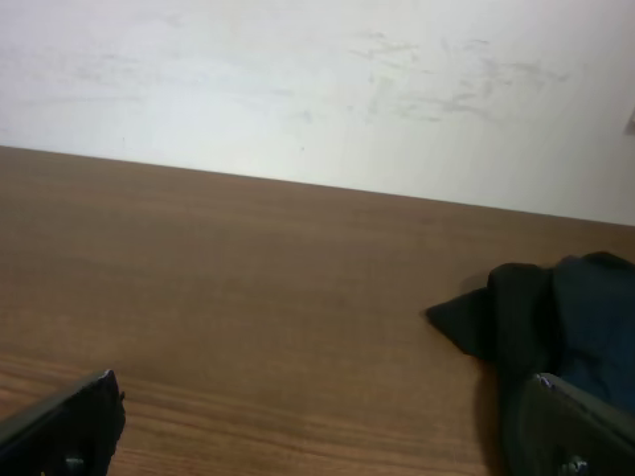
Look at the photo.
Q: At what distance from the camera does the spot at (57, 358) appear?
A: 31.0 centimeters
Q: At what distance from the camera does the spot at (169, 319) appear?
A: 35.6 centimeters
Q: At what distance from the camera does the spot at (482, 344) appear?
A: 35.1 centimeters
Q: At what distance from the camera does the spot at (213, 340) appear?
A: 34.1 centimeters
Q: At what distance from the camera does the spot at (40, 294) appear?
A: 37.0 centimeters
